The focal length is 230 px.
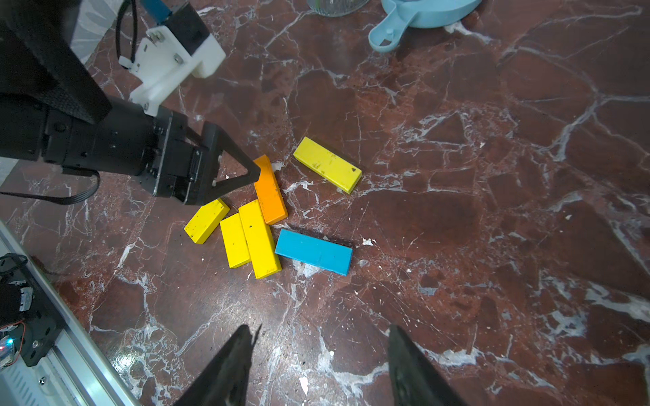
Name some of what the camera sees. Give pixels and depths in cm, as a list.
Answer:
- orange bar (270, 189): 30.0 cm
- building blocks (259, 239): 28.7 cm
- blue bar (313, 251): 26.7 cm

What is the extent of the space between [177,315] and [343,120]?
332 mm

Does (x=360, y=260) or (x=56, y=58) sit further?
(x=360, y=260)

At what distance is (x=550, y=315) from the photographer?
8.40 inches

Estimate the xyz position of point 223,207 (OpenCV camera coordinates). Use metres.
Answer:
(-0.127, 0.005, 0.312)

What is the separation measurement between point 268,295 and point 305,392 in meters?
0.103

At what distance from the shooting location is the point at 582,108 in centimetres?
24.5

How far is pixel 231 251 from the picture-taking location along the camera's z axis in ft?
0.963

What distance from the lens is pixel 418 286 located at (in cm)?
24.5

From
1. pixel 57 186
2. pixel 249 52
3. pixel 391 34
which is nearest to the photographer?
pixel 391 34

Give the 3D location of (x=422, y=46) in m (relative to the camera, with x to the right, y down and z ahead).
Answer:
(0.142, -0.198, 0.309)

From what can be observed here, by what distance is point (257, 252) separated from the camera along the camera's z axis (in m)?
0.283

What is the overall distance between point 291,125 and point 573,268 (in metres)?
0.344

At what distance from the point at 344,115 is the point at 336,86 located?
47 millimetres

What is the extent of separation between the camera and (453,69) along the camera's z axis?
0.291 metres

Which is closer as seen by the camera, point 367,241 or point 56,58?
point 56,58

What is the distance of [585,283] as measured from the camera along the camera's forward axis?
212 millimetres

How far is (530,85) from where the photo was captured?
0.264 meters
